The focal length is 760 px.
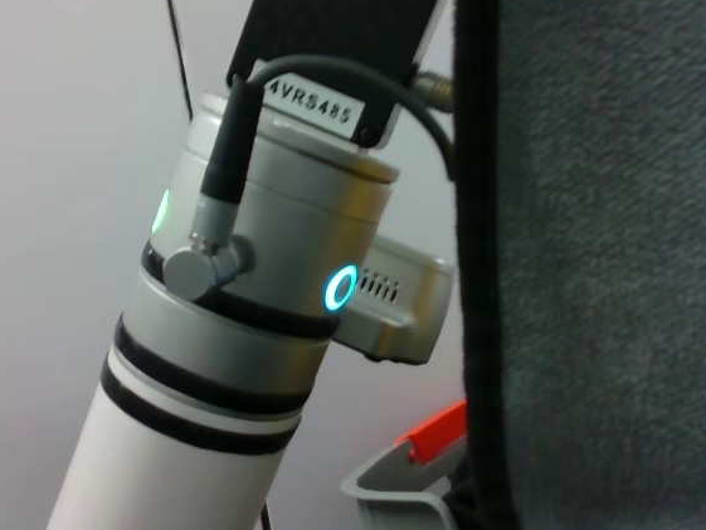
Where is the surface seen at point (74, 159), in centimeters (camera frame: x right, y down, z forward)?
(-22.6, -8.6, 62.1)

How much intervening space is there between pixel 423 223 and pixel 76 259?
295 mm

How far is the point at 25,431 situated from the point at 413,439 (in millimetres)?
307

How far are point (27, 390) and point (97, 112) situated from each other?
23.1 centimetres

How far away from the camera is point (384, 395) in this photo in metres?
0.67

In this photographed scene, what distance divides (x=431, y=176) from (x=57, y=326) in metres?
0.34

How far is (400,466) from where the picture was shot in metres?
0.58

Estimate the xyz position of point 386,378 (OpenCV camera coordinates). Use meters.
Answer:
(0.030, 0.099, 0.667)

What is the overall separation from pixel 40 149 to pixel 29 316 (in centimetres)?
13.5

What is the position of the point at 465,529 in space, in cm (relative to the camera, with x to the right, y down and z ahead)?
(5.8, 13.7, 39.9)

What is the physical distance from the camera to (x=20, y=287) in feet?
2.00

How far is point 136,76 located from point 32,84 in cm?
8.1

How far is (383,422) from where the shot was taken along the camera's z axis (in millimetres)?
665

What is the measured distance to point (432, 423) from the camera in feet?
2.07

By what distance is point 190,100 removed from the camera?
2.096ft

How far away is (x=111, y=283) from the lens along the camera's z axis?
62.4 centimetres

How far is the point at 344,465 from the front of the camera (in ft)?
2.16

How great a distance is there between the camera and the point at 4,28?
0.61 metres
